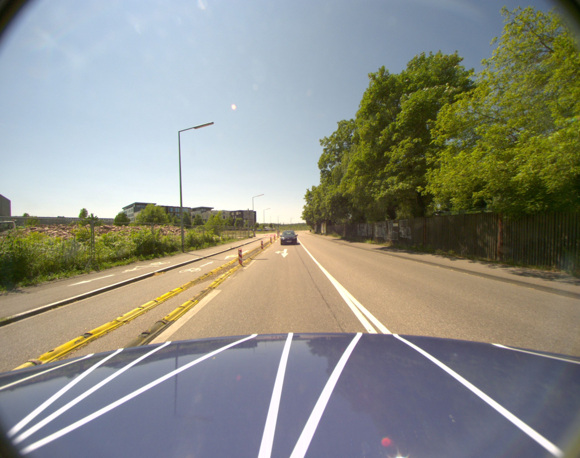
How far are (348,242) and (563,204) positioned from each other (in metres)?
15.9

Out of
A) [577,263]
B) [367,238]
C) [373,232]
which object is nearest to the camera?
[577,263]

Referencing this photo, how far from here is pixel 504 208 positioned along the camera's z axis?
26.7 ft

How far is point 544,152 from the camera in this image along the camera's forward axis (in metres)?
4.61

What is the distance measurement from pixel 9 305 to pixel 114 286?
1.88 meters

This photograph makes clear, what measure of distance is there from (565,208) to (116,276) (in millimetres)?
14907

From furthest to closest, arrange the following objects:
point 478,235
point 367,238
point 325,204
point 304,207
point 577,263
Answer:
point 304,207 → point 325,204 → point 367,238 → point 478,235 → point 577,263

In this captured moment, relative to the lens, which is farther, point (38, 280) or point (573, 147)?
point (38, 280)

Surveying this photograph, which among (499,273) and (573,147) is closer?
(573,147)

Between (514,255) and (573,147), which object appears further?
(514,255)

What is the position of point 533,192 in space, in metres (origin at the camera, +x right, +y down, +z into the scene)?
(8.19, -1.31, 6.88)

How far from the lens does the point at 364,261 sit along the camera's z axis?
34.6ft

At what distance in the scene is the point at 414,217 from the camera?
14.5 m

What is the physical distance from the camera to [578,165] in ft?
14.3

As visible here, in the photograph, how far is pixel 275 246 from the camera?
20.7 meters

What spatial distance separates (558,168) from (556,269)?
14.4 feet

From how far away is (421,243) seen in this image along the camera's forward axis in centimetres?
1265

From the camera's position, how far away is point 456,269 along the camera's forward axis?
779cm

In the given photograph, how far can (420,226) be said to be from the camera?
501 inches

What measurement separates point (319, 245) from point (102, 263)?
15.7 meters

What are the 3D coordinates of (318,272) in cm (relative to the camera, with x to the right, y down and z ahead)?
(105, 160, 789)

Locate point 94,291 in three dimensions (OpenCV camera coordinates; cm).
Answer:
(-556, 171, 577)

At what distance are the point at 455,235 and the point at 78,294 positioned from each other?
1494 cm
